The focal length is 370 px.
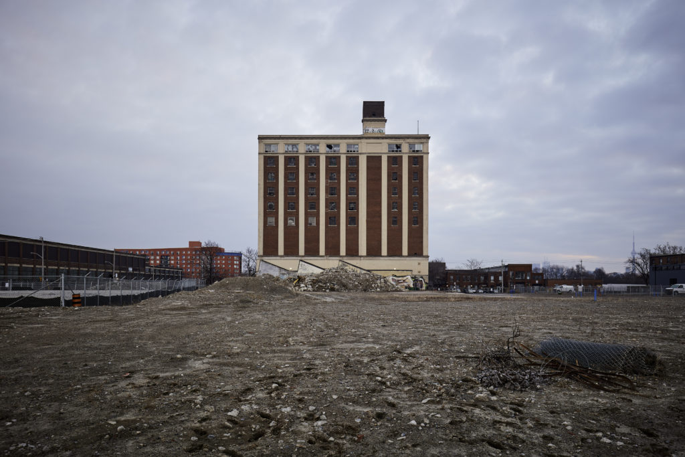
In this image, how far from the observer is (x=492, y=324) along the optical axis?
13.7 meters

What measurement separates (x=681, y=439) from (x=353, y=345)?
6.35 m

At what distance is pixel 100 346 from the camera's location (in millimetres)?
9445

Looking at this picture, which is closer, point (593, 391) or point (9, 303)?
point (593, 391)

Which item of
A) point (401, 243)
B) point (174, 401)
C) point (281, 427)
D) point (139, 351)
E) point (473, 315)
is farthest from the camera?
point (401, 243)

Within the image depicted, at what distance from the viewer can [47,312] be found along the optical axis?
18.9 meters

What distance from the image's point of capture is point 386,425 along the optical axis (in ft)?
15.0

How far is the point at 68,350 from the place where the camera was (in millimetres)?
8898

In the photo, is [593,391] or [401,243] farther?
[401,243]

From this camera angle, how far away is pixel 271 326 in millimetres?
12992

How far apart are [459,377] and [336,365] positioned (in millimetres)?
2366

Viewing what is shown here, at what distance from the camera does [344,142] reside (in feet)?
214

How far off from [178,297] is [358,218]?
41.7m

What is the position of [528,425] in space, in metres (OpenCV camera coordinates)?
(2.30, 2.44, 4.54)

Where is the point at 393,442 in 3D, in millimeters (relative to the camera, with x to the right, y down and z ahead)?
(574, 2400, 4125)

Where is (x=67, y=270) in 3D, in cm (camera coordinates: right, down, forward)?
(-5807, 891, 7781)

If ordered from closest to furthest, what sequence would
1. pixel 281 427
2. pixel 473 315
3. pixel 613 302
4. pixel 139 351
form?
pixel 281 427 < pixel 139 351 < pixel 473 315 < pixel 613 302

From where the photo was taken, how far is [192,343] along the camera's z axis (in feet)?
32.3

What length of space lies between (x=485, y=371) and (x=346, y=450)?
11.7 feet

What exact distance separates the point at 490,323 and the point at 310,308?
10616 millimetres

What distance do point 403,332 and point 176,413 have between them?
780cm

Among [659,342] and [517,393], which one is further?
[659,342]

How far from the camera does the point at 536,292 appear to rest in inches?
2628
